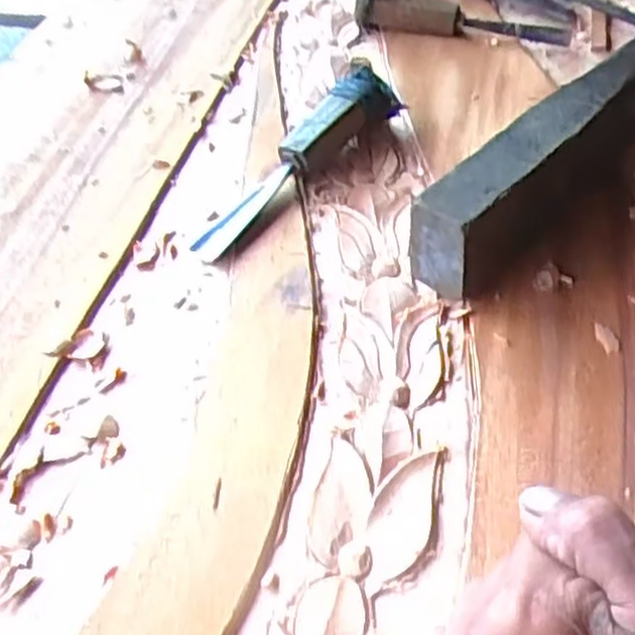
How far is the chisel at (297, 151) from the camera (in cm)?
50.3
